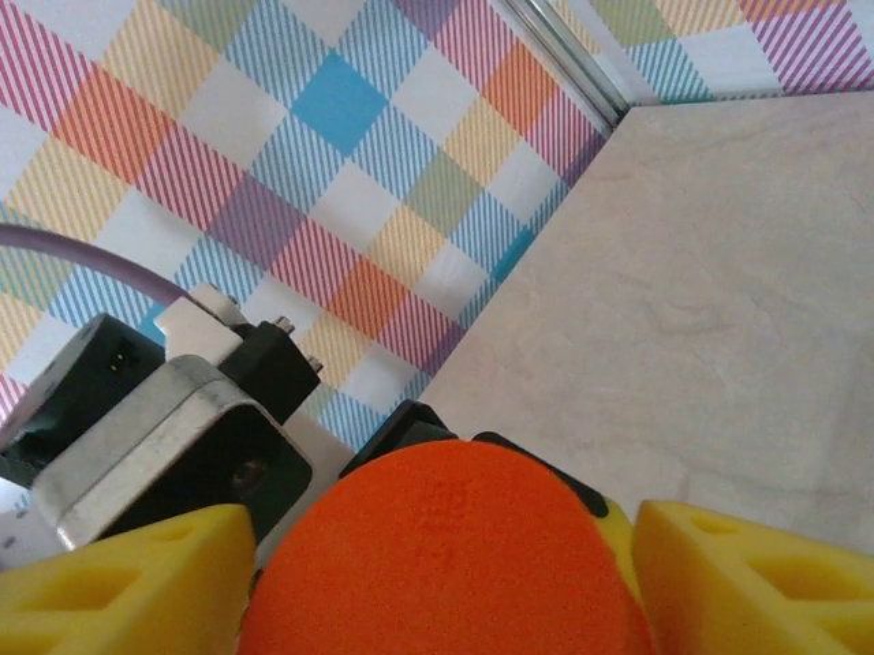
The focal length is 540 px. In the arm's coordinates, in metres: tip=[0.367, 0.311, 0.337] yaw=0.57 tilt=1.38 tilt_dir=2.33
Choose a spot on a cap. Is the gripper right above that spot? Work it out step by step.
Cap: pixel (437, 546)
Where the gripper would land: (439, 531)
Error right in the image ≈ 0.015 m
Error up in the image ≈ -0.014 m
Image right, in the arm's axes = (cos(yaw), sin(yaw)) = (cos(0.57), sin(0.57)) = (0.842, 0.540)
Image up, in the arm's axes = (-sin(yaw), cos(yaw)) = (-0.540, 0.842)
Move = error right × image right + error up × image up = 0.015 × (0.842, 0.540) + (-0.014) × (-0.540, 0.842) = (0.020, -0.004) m
Target = tip + move = (0.367, 0.311) + (0.020, -0.004) = (0.387, 0.307) m
Distance to move = √(0.020² + (-0.004)²) = 0.02040 m
Lined up (within 0.02 m)? 0.02040 ≥ 0.02, so no
